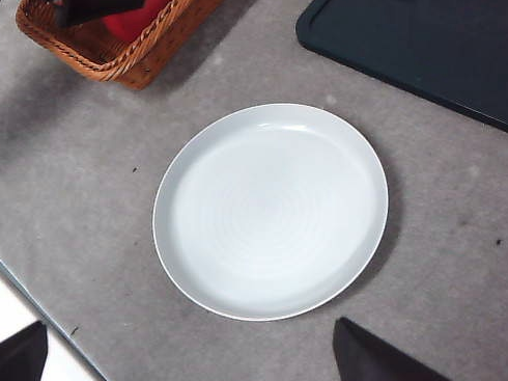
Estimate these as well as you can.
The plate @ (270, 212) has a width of 187 mm.
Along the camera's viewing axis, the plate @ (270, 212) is 379 mm out.
